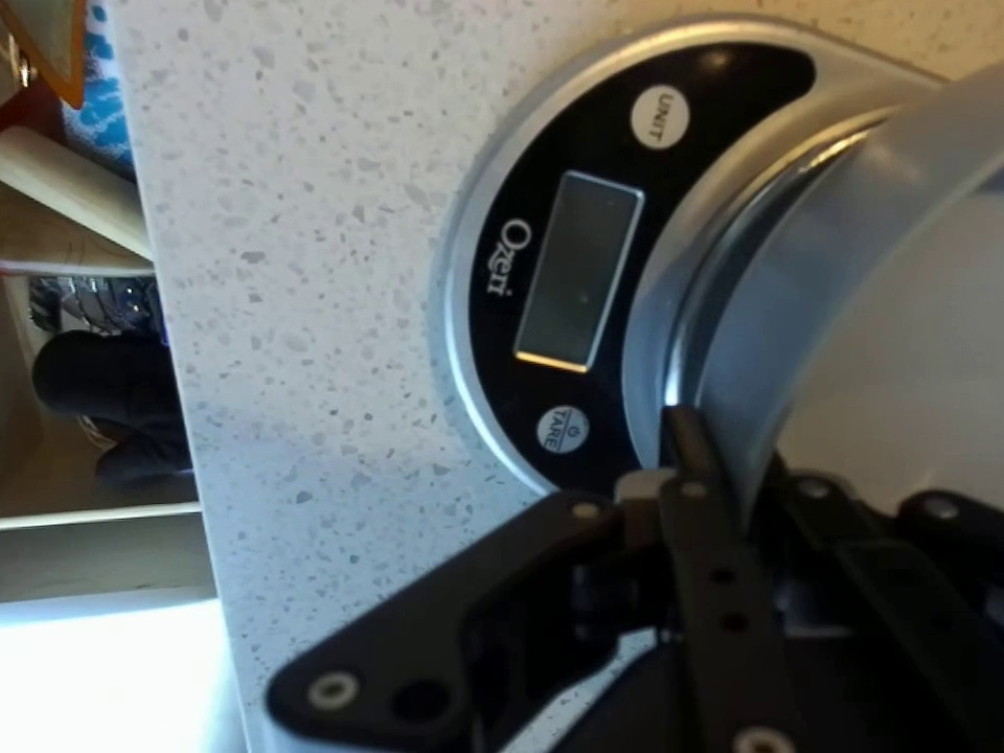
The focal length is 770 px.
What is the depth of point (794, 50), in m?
0.198
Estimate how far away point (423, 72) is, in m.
0.200
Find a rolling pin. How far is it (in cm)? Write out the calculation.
Position in the image: (37, 165)
Endpoints: (29, 196), (56, 143)
Apparent size = sqrt((56 - 29)^2 + (196 - 143)^2) = 59 px
Actual size ≈ 5.9 cm
Depth = focal length * actual size / apparent size = 770 * 5.9 / 59 = 77.0 cm
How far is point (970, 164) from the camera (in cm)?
11.4
